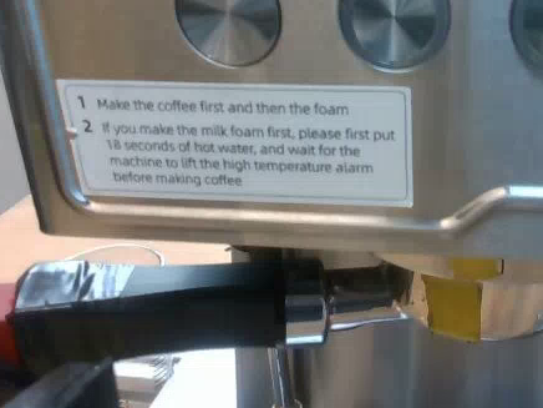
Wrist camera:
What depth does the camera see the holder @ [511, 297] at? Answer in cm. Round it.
21
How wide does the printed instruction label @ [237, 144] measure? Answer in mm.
25
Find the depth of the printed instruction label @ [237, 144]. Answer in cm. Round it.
15
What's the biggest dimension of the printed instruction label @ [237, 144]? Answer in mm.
70
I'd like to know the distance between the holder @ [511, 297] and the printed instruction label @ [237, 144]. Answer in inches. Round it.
4
